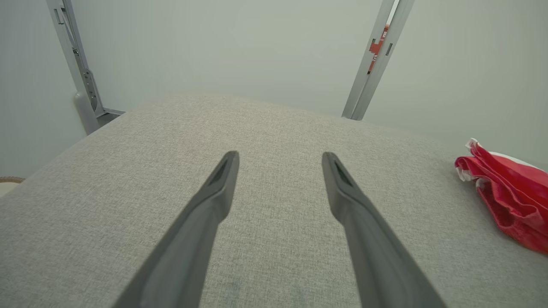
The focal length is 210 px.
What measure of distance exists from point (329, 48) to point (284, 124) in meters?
0.41

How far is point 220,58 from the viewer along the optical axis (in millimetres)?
702

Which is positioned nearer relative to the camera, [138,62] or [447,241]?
[447,241]

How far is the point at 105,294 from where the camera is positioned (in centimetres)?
14.0

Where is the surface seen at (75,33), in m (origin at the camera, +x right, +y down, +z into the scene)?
(-0.716, -0.411, 0.706)

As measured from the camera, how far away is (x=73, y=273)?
0.15 m

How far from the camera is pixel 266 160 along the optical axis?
0.28 meters

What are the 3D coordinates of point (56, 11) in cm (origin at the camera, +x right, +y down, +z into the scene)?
(-58.5, -36.3, 51.3)

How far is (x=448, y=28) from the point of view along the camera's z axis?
1.852 ft

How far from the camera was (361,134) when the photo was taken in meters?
0.38

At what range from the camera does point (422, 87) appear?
0.66 m

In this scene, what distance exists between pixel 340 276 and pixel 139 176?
0.23m

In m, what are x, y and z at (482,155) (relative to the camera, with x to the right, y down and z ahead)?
(0.281, 0.011, 0.271)

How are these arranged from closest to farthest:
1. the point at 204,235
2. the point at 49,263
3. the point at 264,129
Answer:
1. the point at 204,235
2. the point at 49,263
3. the point at 264,129

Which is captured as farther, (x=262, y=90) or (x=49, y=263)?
(x=262, y=90)

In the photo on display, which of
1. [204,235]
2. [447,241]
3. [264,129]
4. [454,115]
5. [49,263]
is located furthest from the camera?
[454,115]

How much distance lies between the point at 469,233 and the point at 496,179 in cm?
7.9

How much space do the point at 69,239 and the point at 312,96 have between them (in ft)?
2.26

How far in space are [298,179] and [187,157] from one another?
0.14 m

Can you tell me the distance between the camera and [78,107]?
2.029 ft

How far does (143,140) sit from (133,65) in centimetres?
65.4

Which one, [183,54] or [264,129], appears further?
[183,54]

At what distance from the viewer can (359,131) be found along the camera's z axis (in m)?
0.39
